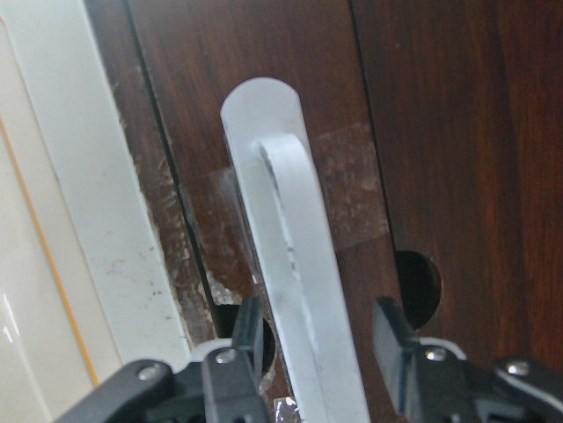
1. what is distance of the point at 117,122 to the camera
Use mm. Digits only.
151
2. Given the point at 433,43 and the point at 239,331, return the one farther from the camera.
point at 433,43
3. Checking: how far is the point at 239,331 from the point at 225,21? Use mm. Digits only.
108
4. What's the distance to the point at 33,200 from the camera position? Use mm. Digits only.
150
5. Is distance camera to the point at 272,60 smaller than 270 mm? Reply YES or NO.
YES
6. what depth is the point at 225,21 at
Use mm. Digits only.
150
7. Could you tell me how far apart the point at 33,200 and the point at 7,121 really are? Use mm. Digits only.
29
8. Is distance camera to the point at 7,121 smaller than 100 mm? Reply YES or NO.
NO
